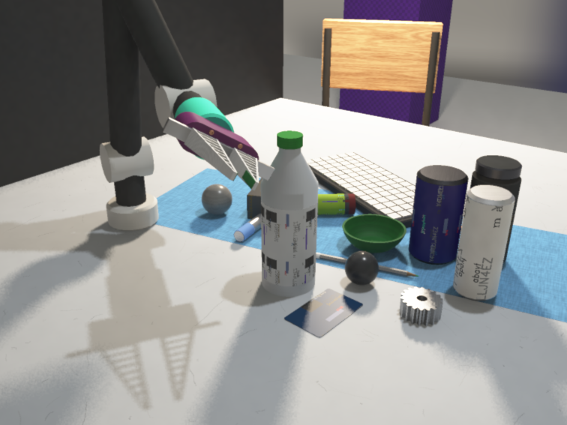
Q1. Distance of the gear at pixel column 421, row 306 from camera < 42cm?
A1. no

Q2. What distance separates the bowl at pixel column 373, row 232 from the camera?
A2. approximately 84.5cm

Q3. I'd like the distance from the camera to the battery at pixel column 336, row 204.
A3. approximately 89.7cm

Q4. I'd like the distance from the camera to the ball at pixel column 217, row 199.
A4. approximately 88.5cm

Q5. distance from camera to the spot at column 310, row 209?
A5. approximately 66.6cm

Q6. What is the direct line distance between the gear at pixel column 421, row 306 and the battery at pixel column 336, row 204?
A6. approximately 28.3cm

